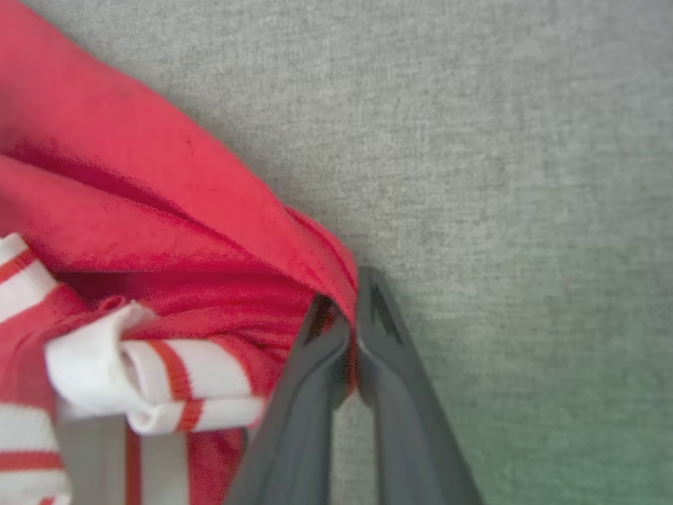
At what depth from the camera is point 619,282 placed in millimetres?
85

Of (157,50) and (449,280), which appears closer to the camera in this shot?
(449,280)

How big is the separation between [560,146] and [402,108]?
38mm

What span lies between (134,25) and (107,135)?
0.06m

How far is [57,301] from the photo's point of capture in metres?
0.11

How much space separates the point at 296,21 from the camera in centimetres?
12.5

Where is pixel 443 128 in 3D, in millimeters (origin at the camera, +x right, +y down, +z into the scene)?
(26, -30, 103)

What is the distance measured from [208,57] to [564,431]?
0.455ft

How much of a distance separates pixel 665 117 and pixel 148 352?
116 millimetres

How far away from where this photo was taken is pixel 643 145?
0.09 metres

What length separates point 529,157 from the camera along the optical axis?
96 mm

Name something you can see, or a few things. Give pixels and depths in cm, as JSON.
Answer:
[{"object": "garment", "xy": [138, 198], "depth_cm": 11.7}]

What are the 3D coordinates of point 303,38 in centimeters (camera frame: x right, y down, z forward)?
(-1.0, -6.1, 12.3)

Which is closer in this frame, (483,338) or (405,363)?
(405,363)

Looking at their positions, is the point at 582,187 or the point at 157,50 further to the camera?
the point at 157,50

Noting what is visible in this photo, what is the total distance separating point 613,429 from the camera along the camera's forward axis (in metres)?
0.08

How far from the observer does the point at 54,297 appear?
0.353 ft

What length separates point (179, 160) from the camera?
0.362ft
